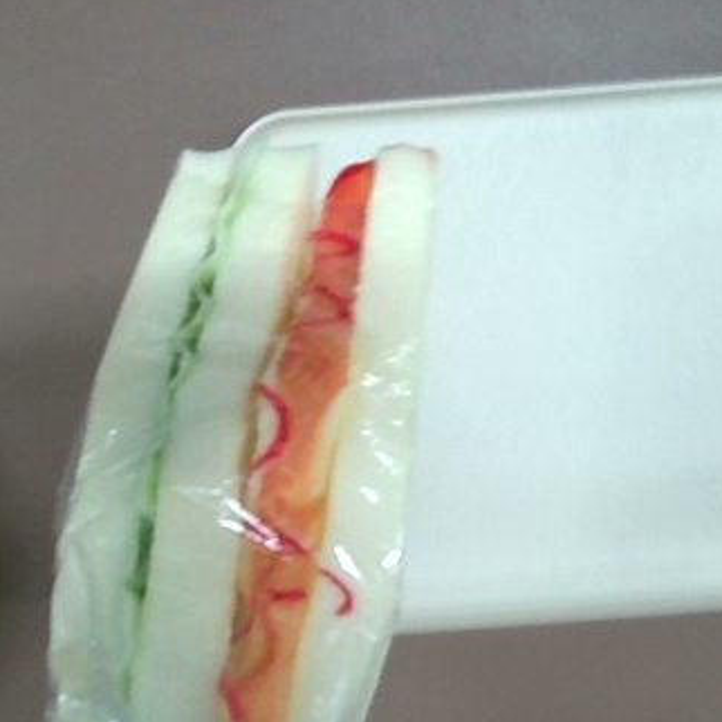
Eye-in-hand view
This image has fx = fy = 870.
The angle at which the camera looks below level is 79°.
